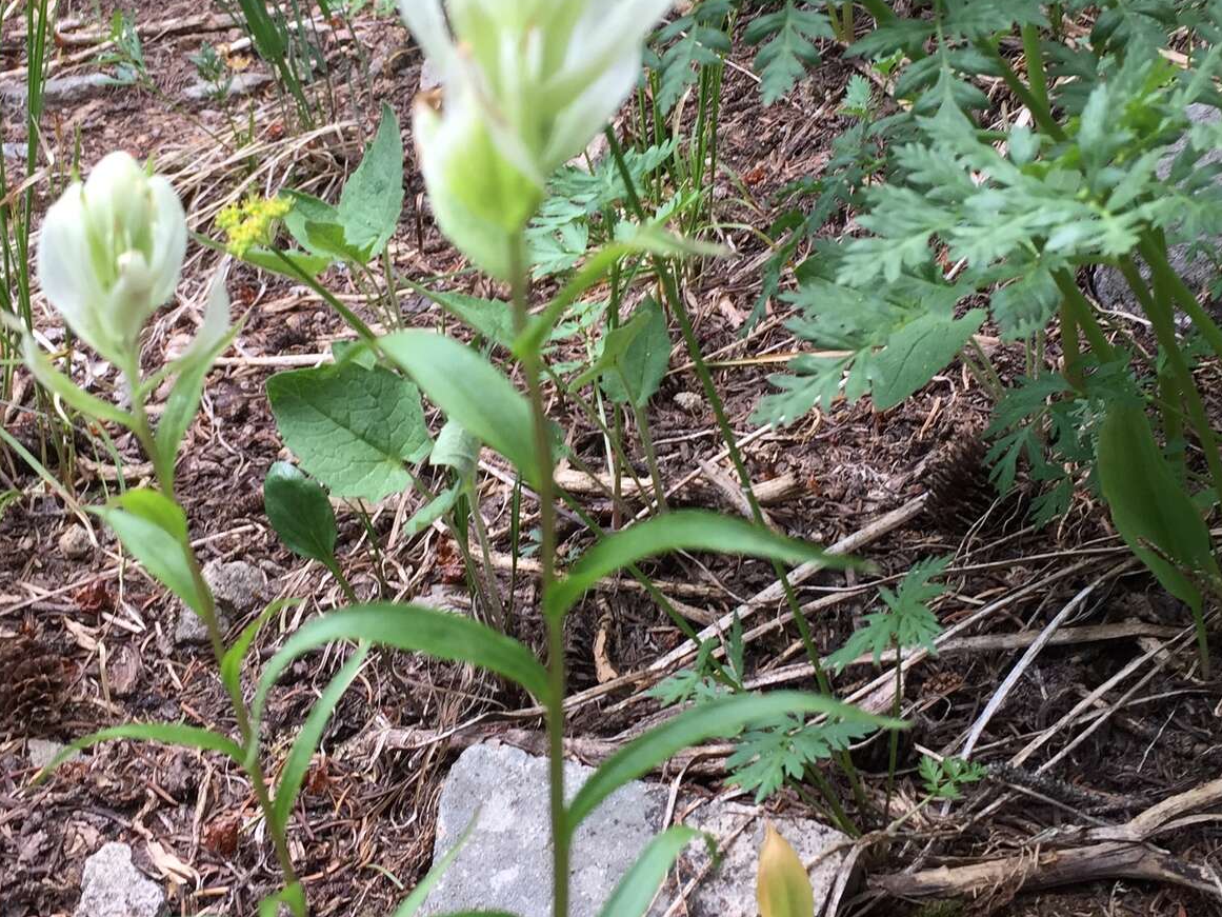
Input: Quick one: depth of the point at column 114, row 463? In m, please. Leave out the unit.
Output: 0.635
Input: Can you tell me which is farther away, the pine cone located at column 8, row 690 or the broad green leaf located at column 712, row 731?
Output: pine cone
Input: how far away is the point at column 1010, row 812 from the camera in this shot
In m, please. Leave out the unit.
Output: 0.472
